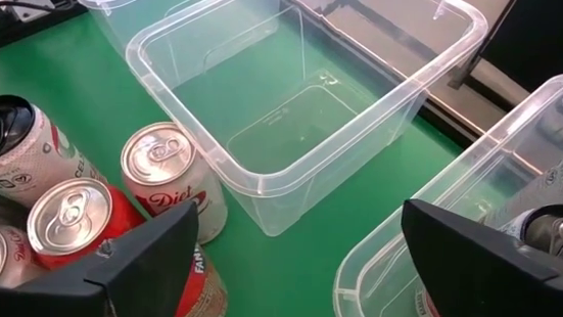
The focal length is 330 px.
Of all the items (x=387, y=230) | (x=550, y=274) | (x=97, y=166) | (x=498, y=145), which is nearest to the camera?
(x=550, y=274)

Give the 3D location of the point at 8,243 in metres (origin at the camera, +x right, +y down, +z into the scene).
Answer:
(-0.174, 0.054, 0.207)

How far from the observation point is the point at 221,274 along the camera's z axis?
309mm

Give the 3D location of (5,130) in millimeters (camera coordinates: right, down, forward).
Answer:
(-179, -18, 212)

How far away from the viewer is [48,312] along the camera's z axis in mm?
45

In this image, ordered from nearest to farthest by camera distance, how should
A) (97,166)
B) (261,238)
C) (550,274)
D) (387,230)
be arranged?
(550,274) < (387,230) < (261,238) < (97,166)

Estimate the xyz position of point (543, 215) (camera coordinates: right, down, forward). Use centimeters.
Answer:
(14.1, 3.1, 17.9)

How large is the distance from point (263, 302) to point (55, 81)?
408mm

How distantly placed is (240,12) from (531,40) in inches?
63.15

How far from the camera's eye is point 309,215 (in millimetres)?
340

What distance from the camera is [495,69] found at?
1.606m

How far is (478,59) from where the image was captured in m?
1.668

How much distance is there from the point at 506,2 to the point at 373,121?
6.144 ft

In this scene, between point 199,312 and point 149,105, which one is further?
point 149,105

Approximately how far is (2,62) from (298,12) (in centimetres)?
44.2

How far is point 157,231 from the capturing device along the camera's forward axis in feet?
0.264

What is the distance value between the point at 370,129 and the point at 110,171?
0.968 feet

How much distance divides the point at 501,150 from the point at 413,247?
15.7 cm

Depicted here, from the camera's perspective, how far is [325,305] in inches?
11.60

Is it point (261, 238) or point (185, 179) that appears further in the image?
point (261, 238)

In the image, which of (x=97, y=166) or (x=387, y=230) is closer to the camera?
(x=387, y=230)

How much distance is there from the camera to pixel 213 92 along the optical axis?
43.5 centimetres

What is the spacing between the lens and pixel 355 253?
0.571ft
